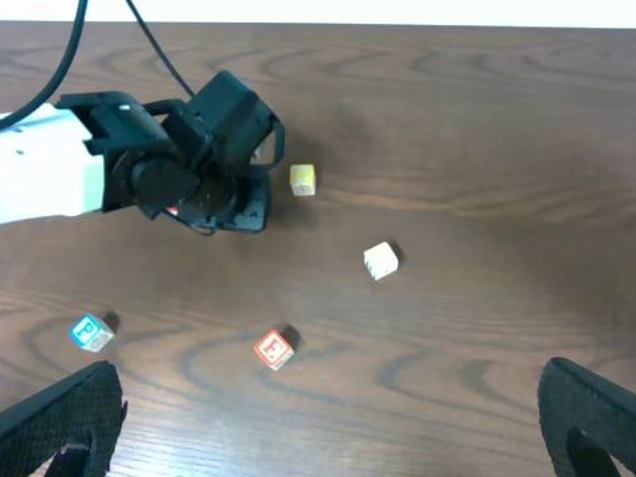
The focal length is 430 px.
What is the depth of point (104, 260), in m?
0.574
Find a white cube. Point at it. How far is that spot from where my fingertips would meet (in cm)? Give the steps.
Where the fingertips would meet: at (322, 394), depth ~ 9.5 cm
White cube: at (93, 333), depth ~ 50.0 cm
Ahead = object depth - fingertip depth = 50.0 - 9.5 = 40.5 cm
Right of the fingertips ~ -26.9 cm
Down from the fingertips ~ 7.9 cm
Straight-line distance = sqrt(ahead**2 + right**2 + down**2) = sqrt(40.5**2 + (-26.9)**2 + 7.9**2) = 49.3 cm
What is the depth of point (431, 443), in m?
0.451
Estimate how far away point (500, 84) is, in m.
0.640
